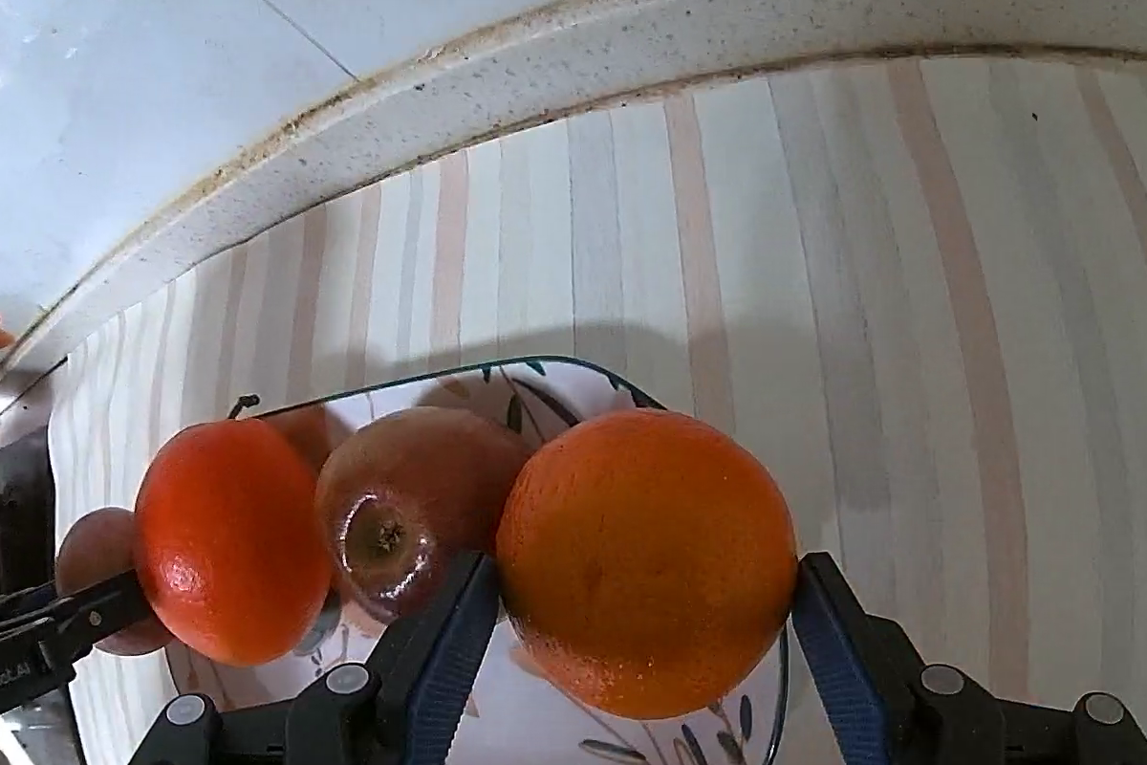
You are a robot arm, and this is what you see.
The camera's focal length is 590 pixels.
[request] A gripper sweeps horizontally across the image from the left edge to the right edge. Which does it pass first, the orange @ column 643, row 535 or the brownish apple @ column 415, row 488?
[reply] the brownish apple
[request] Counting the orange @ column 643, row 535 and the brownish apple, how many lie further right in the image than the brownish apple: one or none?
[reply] one
